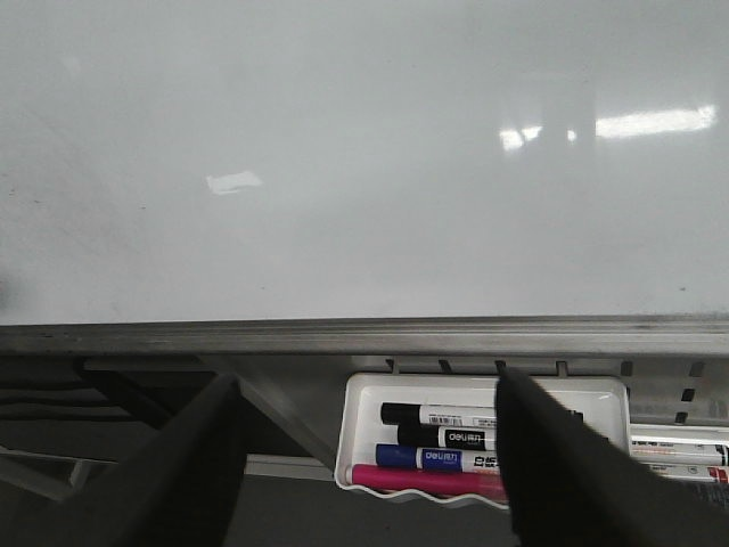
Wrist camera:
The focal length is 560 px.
Question: How far is the marker at (368, 475) in front of your fingers, counting only the direction they point?
Answer: Around 9 inches to go.

Question: Need the vertical delta between the gripper's pointing axis and the marker at (368, 475) in tool coordinates.
Answer: You need 9 inches down.

